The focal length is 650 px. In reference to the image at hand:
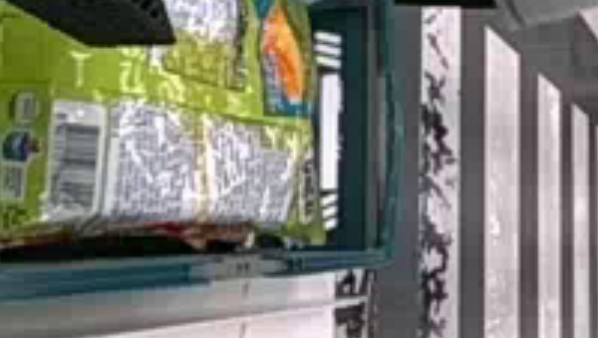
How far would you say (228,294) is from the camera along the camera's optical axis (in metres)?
0.552

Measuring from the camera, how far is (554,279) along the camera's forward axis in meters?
4.131

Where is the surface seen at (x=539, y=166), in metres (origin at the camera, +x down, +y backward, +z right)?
(-0.021, -3.919, 1.517)

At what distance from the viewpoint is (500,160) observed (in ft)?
10.933

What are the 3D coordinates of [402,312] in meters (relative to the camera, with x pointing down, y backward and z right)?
(0.537, -2.376, 0.389)

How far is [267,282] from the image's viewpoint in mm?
595

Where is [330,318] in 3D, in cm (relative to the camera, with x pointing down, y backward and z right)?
(15.5, -66.6, 3.4)

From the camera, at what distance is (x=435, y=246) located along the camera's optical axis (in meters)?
2.625

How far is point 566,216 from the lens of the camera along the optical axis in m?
4.444

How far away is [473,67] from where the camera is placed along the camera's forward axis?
306.3cm

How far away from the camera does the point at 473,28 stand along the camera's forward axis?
308.4cm

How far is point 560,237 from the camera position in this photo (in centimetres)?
426.5
